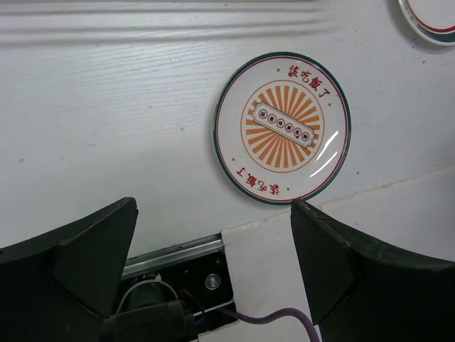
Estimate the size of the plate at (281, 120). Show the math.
Physical size ≈ 18.3 cm
Edge pixels: (281, 52), (281, 204)
Apparent size = 204 − 52 = 152 px
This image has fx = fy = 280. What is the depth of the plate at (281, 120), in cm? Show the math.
Depth = focal length × physical size ÷ apparent size = 280 × 18.3 ÷ 152 = 33.7 cm
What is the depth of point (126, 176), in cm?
31.3
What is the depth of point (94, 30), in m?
0.289
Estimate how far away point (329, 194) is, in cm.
38.4
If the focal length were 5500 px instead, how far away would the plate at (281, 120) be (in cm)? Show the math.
Depth = focal length × physical size ÷ apparent size = 5500 × 18.3 ÷ 152 = 662.2 cm
